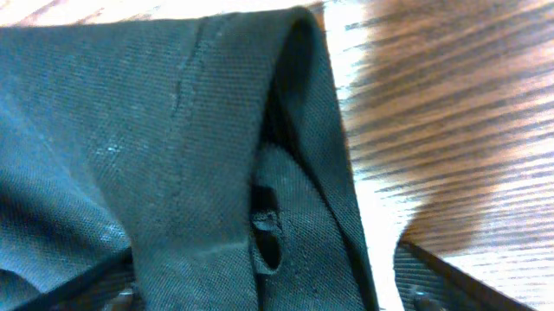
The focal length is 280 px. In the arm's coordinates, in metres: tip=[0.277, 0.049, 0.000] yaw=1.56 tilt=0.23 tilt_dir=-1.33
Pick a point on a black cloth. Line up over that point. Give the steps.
Black cloth: at (174, 162)
Spot straight below the gripper: (273, 257)
Gap right in the image ≈ -0.019 m
Gap up in the image ≈ 0.044 m
Image right, in the arm's axes = (cos(yaw), sin(yaw)) = (cos(1.56), sin(1.56)) = (0.011, 1.000)
Image up, in the arm's axes = (-sin(yaw), cos(yaw)) = (-1.000, 0.011)
Move = gap right × image right + gap up × image up = -0.019 × (0.011, 1.000) + 0.044 × (-1.000, 0.011) = (-0.044, -0.019) m
New position = tip + move = (0.277, 0.049) + (-0.044, -0.019) = (0.233, 0.030) m
Distance to move = √((-0.044)² + (-0.019)²) = 0.048 m
Lined up to begin with (within 0.02 m)? 0.048 ≥ 0.02, so no
